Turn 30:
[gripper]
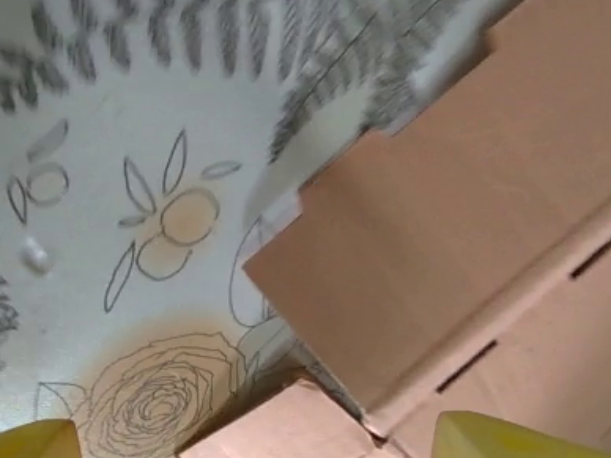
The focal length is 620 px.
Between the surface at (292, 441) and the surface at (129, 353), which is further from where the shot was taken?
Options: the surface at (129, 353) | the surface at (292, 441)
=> the surface at (292, 441)
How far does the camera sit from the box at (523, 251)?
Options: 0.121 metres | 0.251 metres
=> 0.121 metres
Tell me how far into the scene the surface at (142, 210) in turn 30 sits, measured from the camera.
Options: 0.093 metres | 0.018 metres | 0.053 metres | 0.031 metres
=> 0.093 metres
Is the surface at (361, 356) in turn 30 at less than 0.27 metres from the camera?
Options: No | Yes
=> Yes
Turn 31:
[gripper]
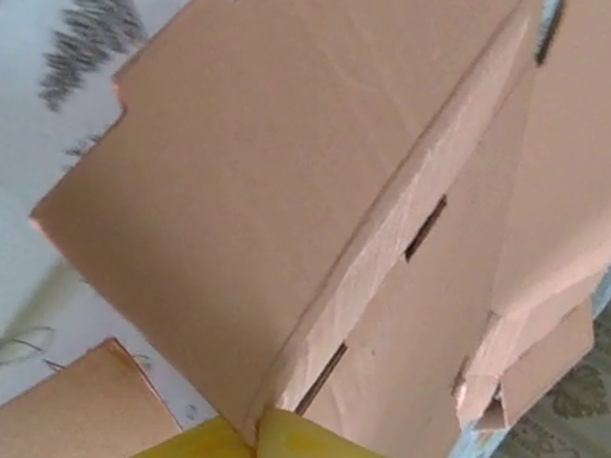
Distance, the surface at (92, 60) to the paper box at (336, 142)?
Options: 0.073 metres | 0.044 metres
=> 0.044 metres
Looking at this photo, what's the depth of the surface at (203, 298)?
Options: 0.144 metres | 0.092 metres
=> 0.092 metres
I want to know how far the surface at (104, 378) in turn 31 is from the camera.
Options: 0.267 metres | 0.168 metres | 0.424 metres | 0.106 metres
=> 0.106 metres
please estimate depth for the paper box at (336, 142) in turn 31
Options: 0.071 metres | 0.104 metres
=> 0.104 metres
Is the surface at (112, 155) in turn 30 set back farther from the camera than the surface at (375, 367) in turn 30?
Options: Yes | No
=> No
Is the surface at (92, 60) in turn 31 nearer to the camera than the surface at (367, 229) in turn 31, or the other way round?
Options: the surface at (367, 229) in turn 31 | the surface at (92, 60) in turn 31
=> the surface at (92, 60) in turn 31
